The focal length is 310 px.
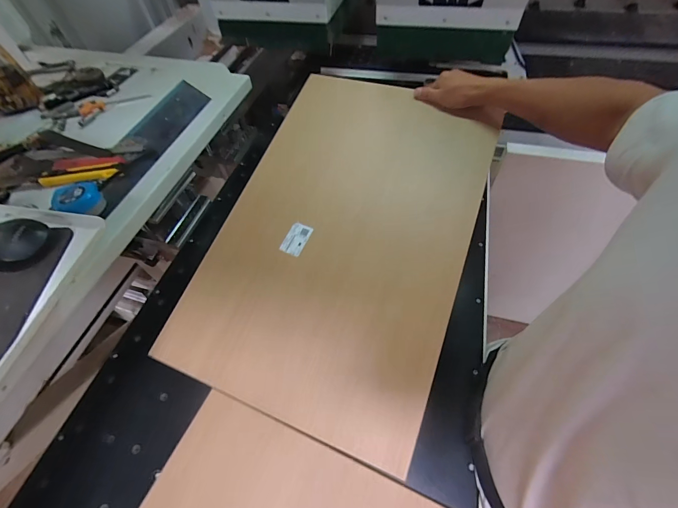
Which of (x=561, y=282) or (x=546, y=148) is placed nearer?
(x=546, y=148)

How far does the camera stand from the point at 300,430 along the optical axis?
43.4cm

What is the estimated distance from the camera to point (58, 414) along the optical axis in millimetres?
741

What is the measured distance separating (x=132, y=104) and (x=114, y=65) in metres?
0.219

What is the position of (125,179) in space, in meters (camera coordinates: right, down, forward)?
(-0.397, -0.138, 0.583)

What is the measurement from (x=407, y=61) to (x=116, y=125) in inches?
29.79

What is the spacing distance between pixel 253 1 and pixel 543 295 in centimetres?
133.9

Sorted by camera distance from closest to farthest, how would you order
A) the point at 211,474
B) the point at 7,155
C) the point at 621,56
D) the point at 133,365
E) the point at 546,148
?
the point at 211,474, the point at 133,365, the point at 7,155, the point at 546,148, the point at 621,56

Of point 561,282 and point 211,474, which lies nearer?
point 211,474

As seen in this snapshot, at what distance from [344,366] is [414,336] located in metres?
0.121

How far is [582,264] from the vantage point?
43.63 inches

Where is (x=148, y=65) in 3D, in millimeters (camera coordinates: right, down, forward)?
(-493, -488, 813)

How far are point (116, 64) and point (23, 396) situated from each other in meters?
0.822

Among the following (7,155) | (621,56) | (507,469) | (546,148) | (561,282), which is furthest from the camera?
(561,282)

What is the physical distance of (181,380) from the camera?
48.9cm

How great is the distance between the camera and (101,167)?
569 millimetres

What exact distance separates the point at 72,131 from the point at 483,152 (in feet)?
2.797

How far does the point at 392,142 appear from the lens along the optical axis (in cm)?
68.1

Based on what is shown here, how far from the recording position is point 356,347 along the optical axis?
49.9cm

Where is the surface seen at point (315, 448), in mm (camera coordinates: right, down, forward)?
(-32, 262, 422)

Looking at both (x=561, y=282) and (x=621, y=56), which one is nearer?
(x=621, y=56)

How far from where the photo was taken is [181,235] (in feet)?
2.161

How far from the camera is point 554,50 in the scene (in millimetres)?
953
